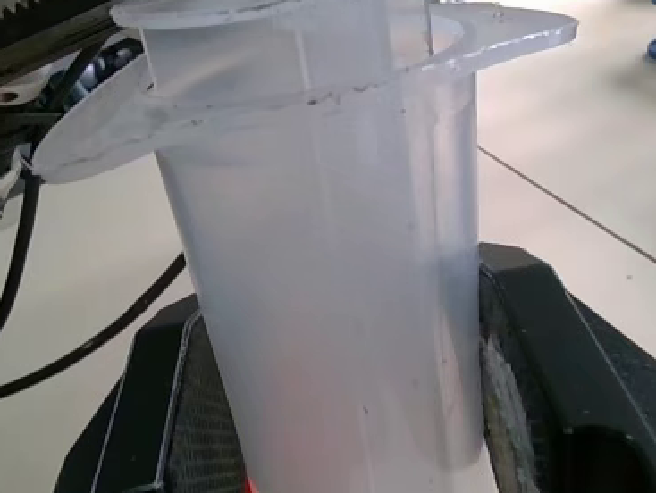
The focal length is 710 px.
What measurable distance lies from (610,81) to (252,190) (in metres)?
0.509

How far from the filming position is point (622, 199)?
1.346 ft

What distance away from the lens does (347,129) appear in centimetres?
6.7

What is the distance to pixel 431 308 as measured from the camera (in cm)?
7.8

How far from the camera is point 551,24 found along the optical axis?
75 millimetres

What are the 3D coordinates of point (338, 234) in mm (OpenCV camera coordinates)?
(1, -1, 72)

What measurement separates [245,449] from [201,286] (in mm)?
23

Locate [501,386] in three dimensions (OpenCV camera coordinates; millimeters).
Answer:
(19, 15, 79)

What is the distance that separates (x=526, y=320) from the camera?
7.3 cm

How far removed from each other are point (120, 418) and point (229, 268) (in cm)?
1.9

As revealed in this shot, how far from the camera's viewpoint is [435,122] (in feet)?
0.233

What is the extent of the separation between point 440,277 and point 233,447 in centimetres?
3.5

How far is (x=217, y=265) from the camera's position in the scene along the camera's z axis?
0.076m

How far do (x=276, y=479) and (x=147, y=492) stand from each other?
29mm

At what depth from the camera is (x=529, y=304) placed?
0.076 m

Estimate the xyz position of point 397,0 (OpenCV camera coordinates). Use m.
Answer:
(0.007, -0.023, 0.068)

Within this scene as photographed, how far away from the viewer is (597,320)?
7.4 cm
